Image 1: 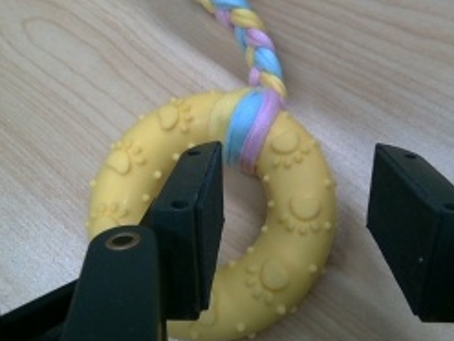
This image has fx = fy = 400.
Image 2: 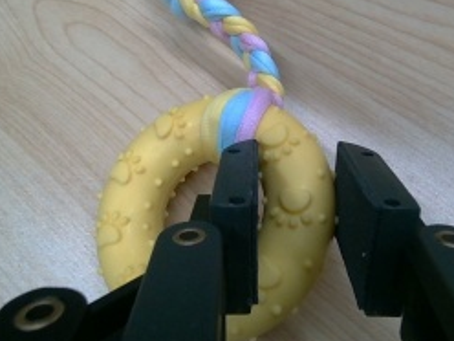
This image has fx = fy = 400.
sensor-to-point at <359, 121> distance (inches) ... 5.2
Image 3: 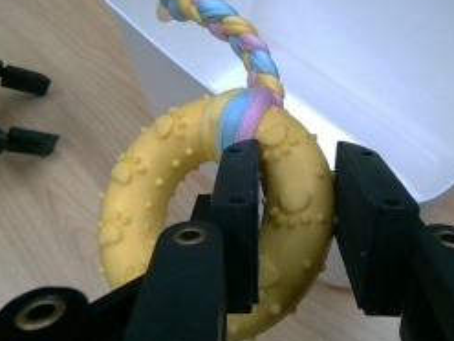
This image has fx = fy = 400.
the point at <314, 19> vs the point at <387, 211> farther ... point at <314, 19>
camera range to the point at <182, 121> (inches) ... 4.4
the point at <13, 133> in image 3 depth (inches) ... 13.8
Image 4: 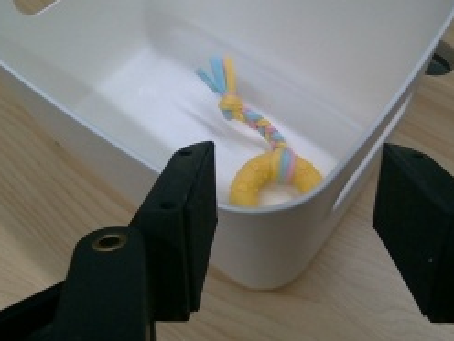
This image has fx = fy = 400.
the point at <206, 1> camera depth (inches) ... 13.7
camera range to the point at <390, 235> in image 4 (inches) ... 3.6
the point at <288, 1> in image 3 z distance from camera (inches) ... 14.8
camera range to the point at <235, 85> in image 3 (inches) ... 16.0
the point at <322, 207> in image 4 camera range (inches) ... 6.3
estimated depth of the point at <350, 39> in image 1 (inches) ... 5.4
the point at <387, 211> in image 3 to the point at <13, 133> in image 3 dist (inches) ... 13.7
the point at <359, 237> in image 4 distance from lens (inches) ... 10.8
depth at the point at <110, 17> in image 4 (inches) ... 13.5
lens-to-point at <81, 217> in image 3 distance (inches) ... 13.7
